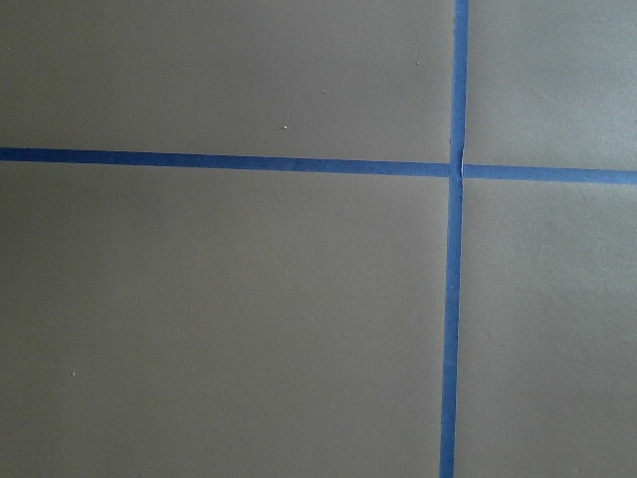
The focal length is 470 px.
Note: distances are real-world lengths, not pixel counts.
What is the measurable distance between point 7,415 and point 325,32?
1.219ft

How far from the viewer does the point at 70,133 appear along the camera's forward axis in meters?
0.351

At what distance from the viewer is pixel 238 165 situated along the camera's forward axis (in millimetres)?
350

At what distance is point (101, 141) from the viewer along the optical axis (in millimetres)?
351

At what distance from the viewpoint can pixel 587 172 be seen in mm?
346

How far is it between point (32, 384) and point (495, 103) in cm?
40.3

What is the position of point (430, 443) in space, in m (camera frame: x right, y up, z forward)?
(0.082, -0.143, 0.342)

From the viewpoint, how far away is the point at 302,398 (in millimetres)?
345

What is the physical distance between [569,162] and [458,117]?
0.291 ft

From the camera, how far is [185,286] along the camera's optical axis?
13.72 inches

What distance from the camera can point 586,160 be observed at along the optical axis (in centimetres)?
34.6

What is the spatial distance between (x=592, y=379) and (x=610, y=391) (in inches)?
0.61

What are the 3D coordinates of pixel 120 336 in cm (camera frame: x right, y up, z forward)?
(-14.6, -6.6, 34.8)

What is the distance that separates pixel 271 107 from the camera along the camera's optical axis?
35.1cm

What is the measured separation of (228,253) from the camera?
0.349m

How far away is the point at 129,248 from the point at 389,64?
0.238 metres

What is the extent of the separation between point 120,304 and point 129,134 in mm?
127

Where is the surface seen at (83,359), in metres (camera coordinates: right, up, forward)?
(-0.175, -0.083, 0.348)
